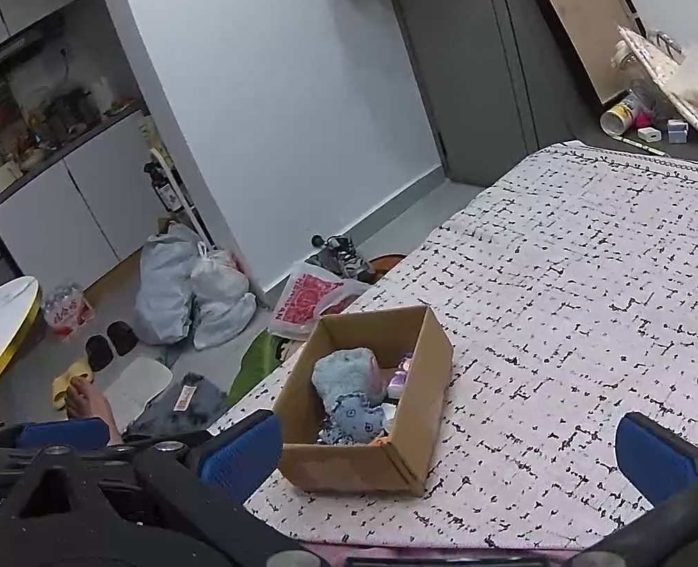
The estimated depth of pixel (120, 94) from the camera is 2.47 m.
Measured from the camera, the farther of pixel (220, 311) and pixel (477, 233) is pixel (220, 311).
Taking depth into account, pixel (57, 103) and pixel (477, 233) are 2.60 m apart.
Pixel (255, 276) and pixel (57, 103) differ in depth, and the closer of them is pixel (255, 276).
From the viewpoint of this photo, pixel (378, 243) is 1.91 m away.
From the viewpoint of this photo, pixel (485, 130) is 1.81 m away.
